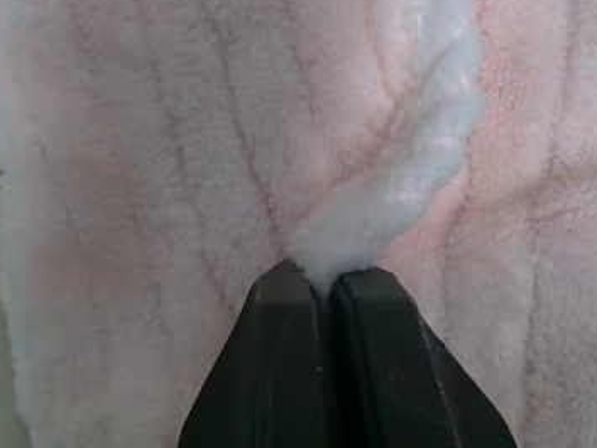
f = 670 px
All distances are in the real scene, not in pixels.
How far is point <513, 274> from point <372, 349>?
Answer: 3.8 centimetres.
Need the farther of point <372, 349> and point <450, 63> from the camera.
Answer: Point <450, 63>.
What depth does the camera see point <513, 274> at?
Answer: 10.0 centimetres.
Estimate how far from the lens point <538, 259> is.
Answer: 9.9 centimetres.
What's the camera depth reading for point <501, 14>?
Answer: 9.9 centimetres.
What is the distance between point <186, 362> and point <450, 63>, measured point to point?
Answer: 6.3 centimetres.
